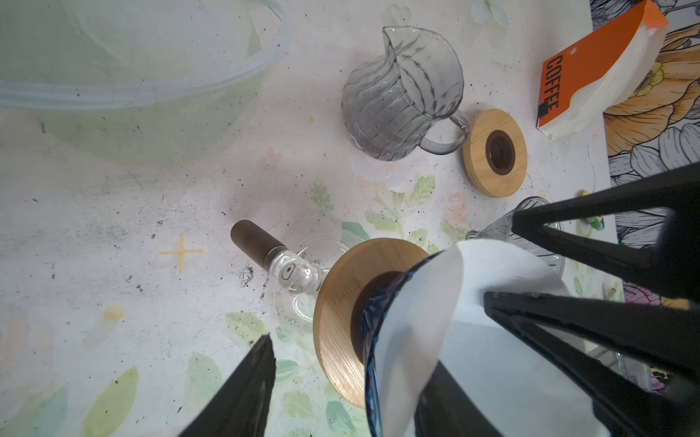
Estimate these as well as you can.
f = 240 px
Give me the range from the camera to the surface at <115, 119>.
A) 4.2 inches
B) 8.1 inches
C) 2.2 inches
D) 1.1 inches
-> B
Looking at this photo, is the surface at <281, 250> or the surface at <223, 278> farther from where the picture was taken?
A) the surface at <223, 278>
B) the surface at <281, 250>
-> A
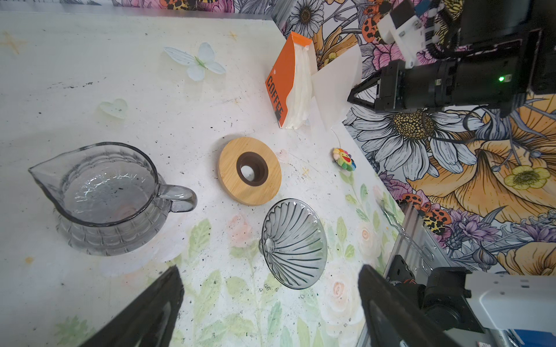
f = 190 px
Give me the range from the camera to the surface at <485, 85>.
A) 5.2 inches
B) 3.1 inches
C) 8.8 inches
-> C
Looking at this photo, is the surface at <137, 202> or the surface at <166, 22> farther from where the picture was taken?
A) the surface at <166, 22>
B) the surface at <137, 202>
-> A
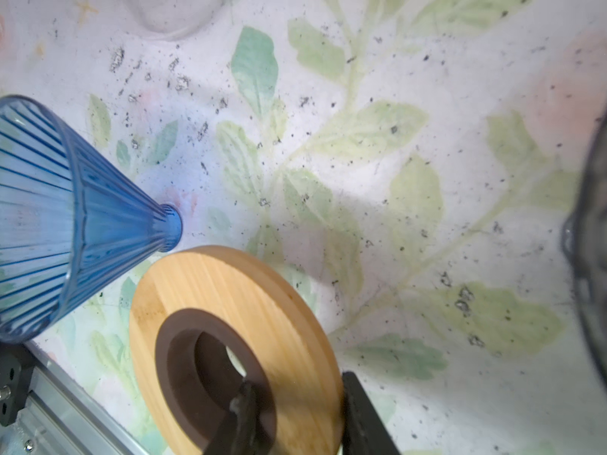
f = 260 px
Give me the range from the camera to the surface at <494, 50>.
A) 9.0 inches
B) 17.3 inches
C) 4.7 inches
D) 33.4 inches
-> C
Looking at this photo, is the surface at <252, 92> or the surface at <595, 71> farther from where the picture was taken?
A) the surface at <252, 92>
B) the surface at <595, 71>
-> A
